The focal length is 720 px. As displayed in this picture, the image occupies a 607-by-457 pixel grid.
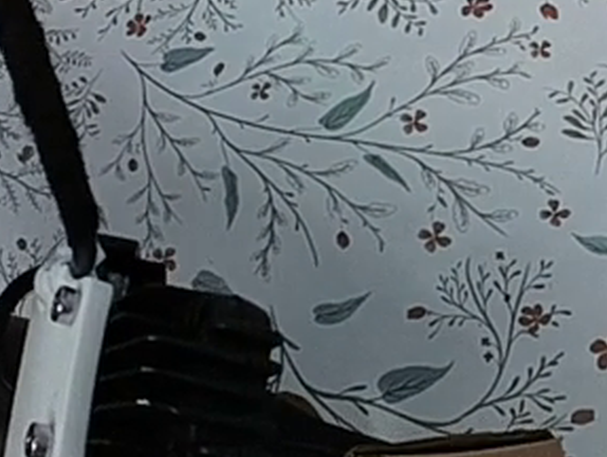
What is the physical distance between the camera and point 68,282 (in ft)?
0.43

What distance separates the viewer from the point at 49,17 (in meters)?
0.46

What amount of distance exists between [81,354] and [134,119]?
297mm

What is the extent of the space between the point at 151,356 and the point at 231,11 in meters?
0.34

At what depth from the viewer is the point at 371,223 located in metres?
0.33

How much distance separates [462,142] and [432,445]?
18.8cm

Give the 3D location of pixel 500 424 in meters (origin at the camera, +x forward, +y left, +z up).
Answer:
(0.276, -0.077, -0.080)

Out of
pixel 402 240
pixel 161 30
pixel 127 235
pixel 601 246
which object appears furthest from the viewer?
pixel 161 30

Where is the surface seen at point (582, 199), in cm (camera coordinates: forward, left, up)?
(30.4, -12.4, 1.2)

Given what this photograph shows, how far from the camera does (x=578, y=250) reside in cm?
29.5

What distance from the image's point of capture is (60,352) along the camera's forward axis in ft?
0.40

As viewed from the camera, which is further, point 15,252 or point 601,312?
point 15,252

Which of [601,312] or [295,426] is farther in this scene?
[601,312]

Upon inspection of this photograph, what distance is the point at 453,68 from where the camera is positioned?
1.156 ft

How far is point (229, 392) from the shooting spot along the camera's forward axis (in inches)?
4.35

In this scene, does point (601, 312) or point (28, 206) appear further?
point (28, 206)

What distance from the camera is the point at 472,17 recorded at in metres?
0.36

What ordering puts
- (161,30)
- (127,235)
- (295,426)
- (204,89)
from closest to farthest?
1. (295,426)
2. (127,235)
3. (204,89)
4. (161,30)

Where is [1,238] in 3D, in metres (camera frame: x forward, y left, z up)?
(0.391, 0.174, -0.007)

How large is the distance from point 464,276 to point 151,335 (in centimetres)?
21.7

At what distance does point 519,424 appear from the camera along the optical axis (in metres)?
0.27

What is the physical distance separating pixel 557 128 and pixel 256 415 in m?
0.26

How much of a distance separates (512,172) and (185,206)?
16.2cm
